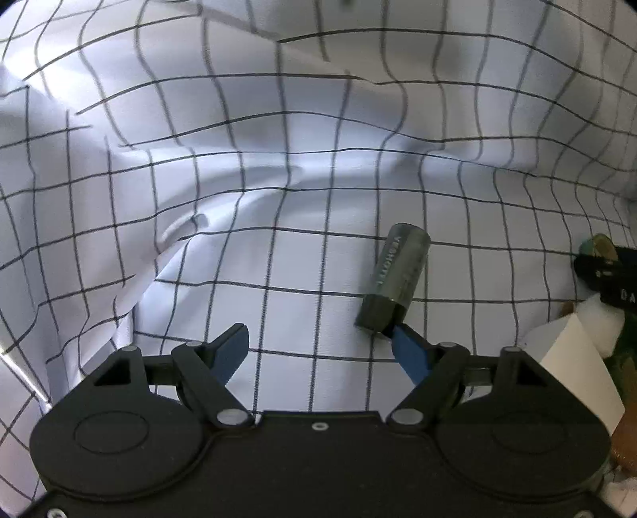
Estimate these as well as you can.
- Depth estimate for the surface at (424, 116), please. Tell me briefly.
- The camera is 18.4 centimetres from the surface at (424, 116).
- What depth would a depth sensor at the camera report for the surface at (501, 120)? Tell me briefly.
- Approximately 18.4 centimetres.
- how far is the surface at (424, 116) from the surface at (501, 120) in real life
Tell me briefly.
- Straight line: 6.9 centimetres.
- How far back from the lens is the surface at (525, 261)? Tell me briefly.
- Looks like 18.5 centimetres.
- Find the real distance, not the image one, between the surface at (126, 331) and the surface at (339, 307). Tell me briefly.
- roughly 15.2 centimetres
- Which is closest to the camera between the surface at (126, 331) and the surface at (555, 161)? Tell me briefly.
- The surface at (126, 331).
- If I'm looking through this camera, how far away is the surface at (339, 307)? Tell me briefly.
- Roughly 18.3 centimetres.
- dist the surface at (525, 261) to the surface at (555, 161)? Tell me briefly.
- Roughly 11.9 centimetres.
